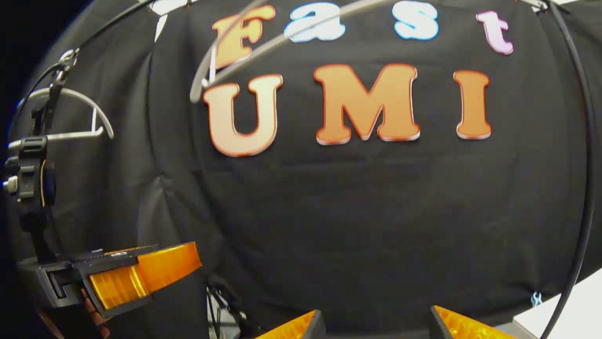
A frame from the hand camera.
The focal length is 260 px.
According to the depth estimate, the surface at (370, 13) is 97.6 cm from the camera.
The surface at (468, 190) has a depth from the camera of 88.3 cm.
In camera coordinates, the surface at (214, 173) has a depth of 106.2 cm.
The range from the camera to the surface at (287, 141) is 97.6 cm.
